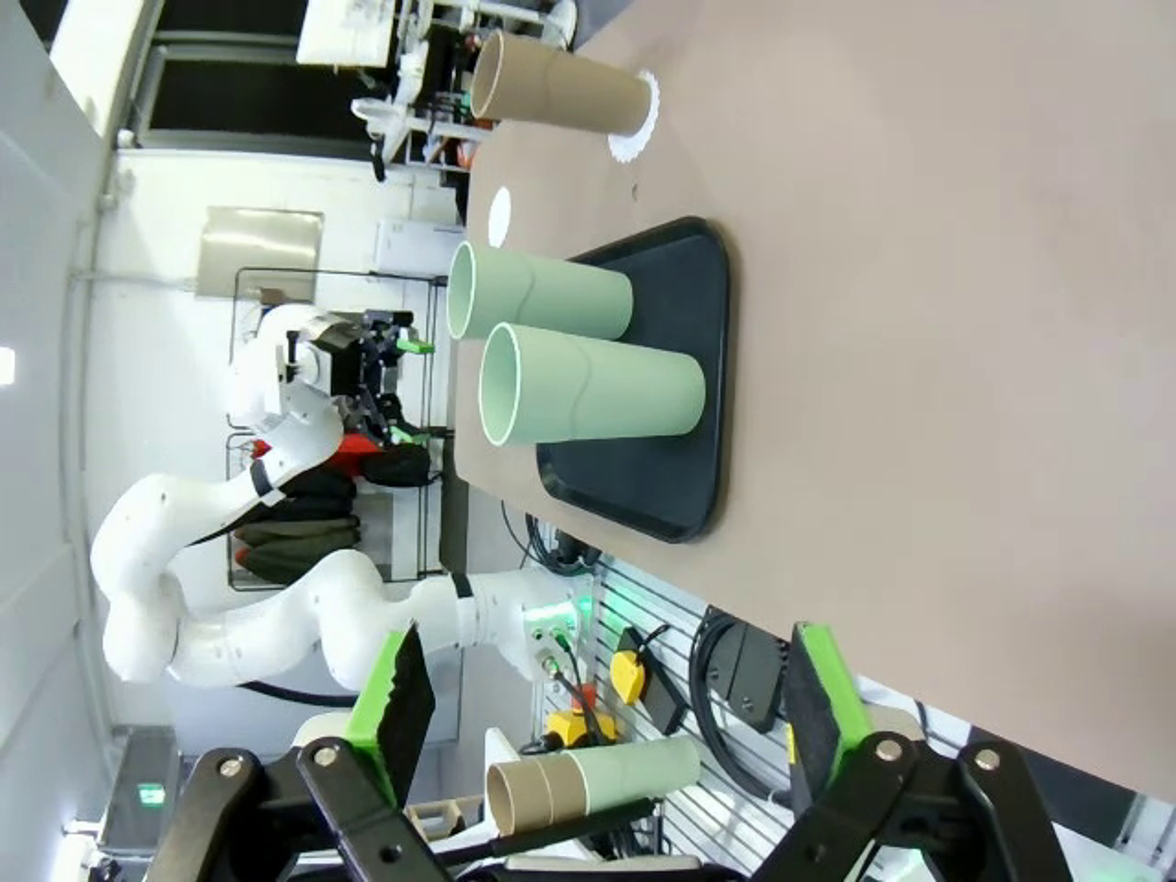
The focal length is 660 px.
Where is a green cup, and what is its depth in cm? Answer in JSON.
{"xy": [554, 386], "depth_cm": 44.1}
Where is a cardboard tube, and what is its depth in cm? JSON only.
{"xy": [528, 81], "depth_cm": 51.1}
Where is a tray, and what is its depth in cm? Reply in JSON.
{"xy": [655, 486], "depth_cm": 57.4}
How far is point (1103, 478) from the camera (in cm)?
23.8
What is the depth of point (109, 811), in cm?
300.8
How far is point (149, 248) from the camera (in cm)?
344.4
